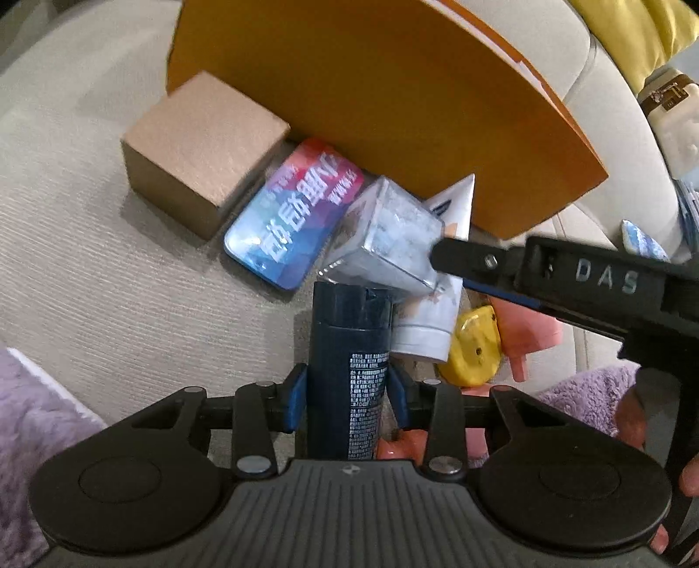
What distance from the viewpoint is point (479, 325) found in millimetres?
180

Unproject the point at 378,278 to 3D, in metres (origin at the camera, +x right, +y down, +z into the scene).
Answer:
(0.010, -0.005, 0.127)

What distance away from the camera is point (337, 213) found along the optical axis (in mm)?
159

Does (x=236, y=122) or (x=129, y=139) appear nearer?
(x=129, y=139)

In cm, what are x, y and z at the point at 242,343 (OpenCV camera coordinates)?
(-4.5, 2.1, 13.0)

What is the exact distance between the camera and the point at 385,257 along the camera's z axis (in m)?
0.119

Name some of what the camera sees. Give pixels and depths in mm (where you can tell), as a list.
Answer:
- purple fluffy blanket [26,437]
- dark blue bottle [349,349]: 117 mm
- brown cardboard cube [196,148]: 102 mm
- clear plastic box [388,236]
- colourful tin [292,214]: 147 mm

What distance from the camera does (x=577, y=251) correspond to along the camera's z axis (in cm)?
7.3

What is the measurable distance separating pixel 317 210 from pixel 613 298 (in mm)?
128

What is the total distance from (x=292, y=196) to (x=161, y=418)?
0.111 meters

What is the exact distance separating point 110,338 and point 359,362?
0.098 meters

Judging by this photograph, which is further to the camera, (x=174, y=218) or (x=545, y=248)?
(x=174, y=218)

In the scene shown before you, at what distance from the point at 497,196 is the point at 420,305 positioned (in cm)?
11.7

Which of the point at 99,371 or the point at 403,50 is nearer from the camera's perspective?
the point at 99,371

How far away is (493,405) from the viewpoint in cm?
8.7

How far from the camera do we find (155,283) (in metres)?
0.119

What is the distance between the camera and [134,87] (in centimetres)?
14.3

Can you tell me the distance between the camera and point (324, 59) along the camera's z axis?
126 millimetres
